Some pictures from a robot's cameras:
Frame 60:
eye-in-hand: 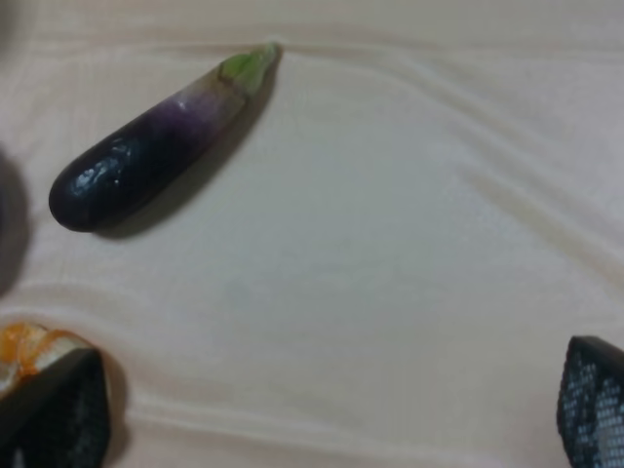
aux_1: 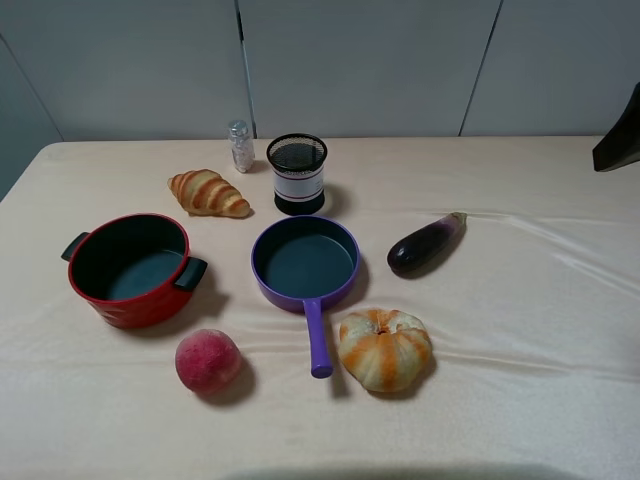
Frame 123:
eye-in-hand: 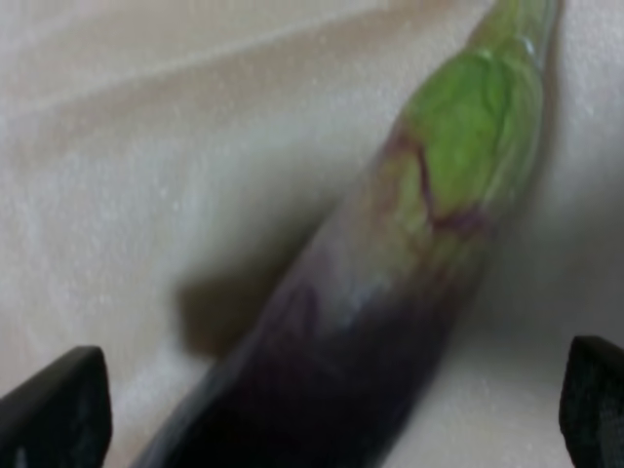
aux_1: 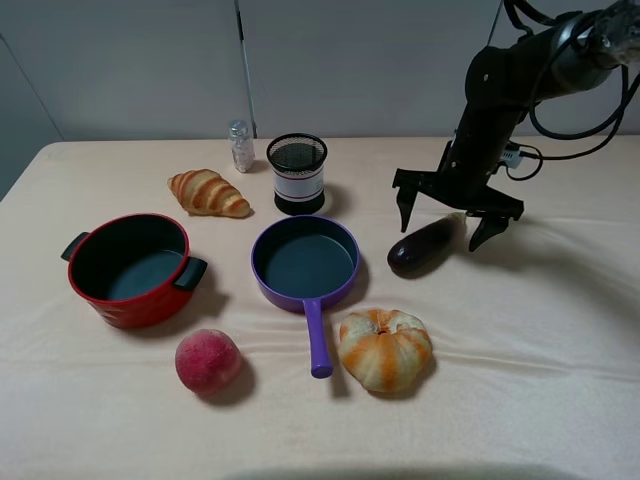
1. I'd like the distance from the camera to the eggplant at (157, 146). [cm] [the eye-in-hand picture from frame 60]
35.7 centimeters
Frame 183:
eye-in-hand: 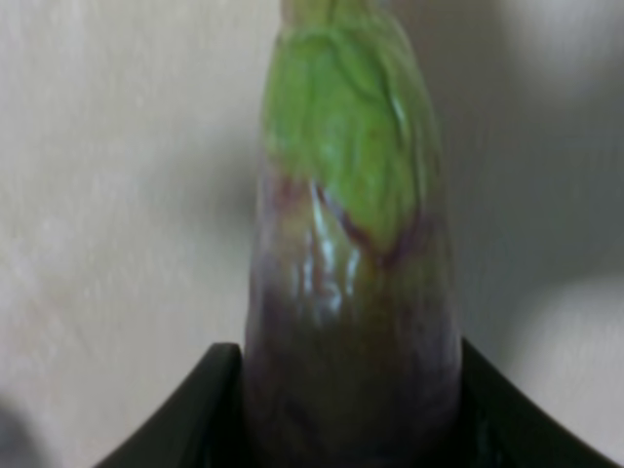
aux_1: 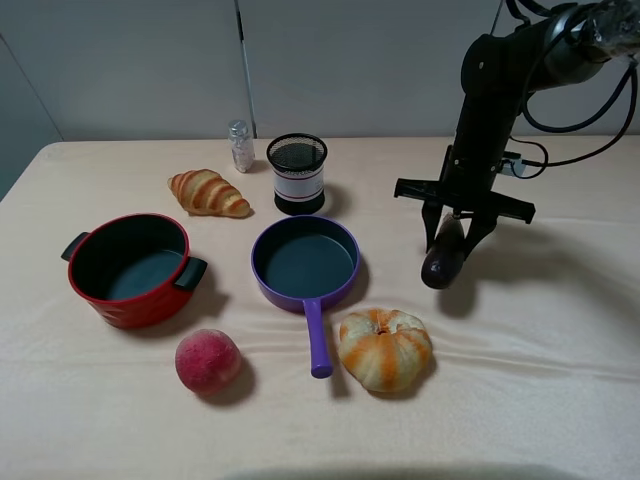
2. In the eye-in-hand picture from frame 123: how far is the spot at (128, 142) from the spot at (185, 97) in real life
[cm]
1.6 centimeters
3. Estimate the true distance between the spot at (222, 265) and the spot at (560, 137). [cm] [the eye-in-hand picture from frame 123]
7.8 centimeters
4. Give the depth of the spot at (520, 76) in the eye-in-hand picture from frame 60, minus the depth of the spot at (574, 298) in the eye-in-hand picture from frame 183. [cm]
22.9 centimeters
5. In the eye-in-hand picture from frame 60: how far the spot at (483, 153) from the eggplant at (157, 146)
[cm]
20.2 centimeters
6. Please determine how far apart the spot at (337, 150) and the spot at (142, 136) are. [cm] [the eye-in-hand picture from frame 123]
4.1 centimeters
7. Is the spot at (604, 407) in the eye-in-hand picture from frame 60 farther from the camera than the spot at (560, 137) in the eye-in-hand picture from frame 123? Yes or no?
No
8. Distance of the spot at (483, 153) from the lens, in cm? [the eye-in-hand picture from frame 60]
37.8 centimeters
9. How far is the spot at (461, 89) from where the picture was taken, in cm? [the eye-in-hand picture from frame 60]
38.5 centimeters
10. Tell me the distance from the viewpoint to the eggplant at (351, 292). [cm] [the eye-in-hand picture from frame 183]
8.2 centimeters
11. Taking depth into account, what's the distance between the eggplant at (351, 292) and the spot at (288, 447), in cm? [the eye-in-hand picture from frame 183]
2.5 centimeters
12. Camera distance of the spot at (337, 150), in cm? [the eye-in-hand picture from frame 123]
12.5 centimeters
